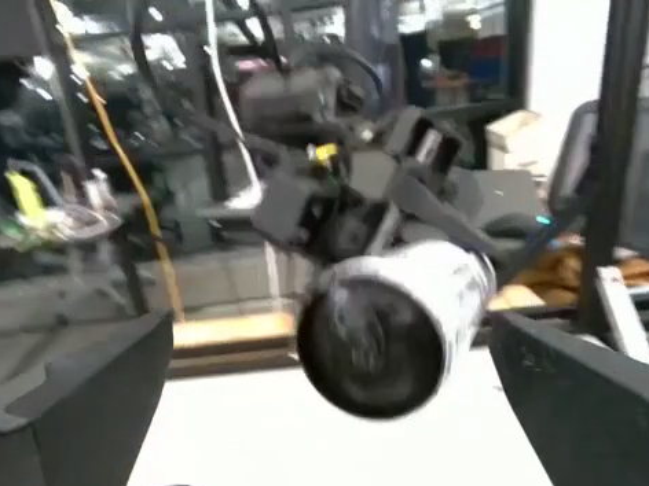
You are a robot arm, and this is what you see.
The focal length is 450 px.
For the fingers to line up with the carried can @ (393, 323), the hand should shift 2.7 cm right.
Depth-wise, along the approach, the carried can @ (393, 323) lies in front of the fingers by 4.1 cm.
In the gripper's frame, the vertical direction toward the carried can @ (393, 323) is down.
